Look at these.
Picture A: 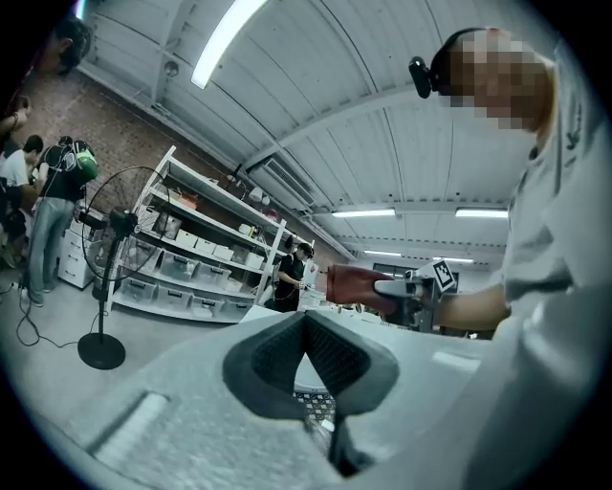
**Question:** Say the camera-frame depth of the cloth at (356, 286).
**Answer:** 0.26 m

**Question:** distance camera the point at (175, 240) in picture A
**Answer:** 1.34 m

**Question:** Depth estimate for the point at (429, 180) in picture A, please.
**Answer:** 1.67 m

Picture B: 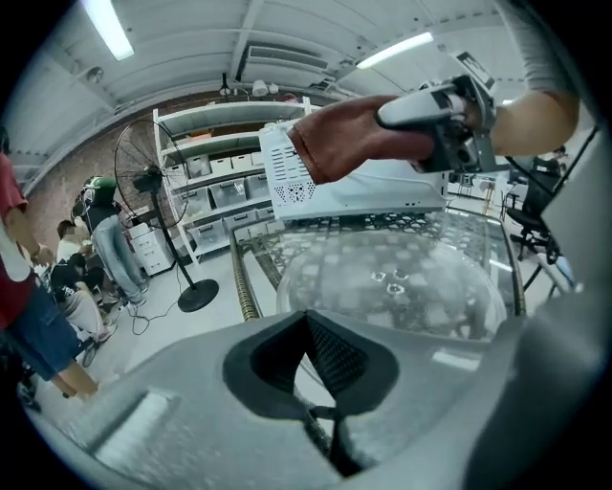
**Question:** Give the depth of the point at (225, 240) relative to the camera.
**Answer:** 1.79 m

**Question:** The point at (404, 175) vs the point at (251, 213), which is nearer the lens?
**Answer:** the point at (404, 175)

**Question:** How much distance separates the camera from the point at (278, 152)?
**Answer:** 0.31 m

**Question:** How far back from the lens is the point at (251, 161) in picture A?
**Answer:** 2.26 m

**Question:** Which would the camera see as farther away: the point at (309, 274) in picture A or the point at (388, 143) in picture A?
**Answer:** the point at (309, 274) in picture A

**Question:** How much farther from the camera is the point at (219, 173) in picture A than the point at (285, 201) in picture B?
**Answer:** 1.85 m

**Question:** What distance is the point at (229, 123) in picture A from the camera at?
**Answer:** 1.71 m

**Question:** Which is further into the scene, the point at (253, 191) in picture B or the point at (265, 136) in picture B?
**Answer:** the point at (253, 191) in picture B

